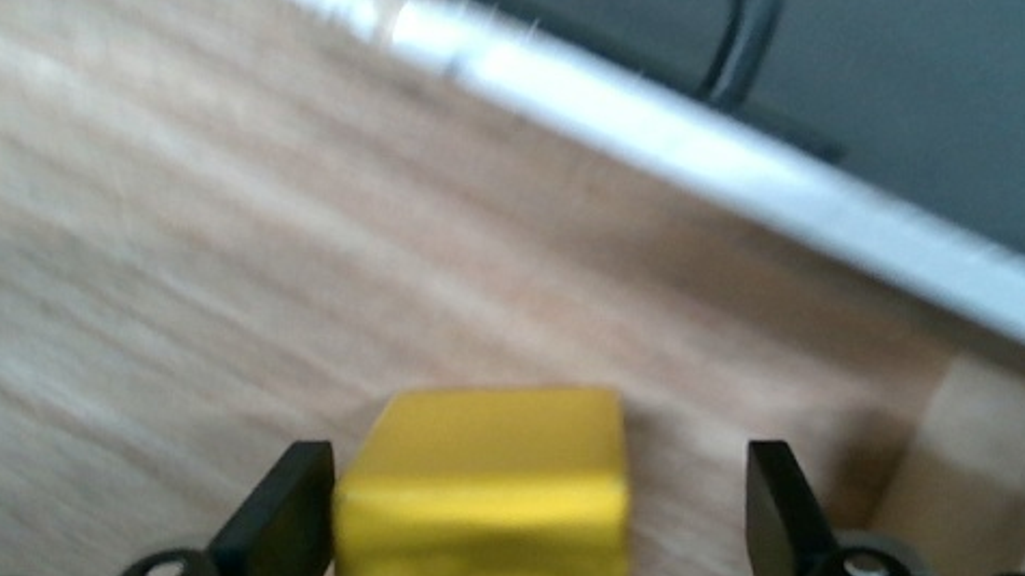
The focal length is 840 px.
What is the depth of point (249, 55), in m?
0.176
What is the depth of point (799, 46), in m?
0.285
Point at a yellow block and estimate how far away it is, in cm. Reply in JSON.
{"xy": [488, 551], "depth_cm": 13.4}
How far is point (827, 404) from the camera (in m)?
0.187
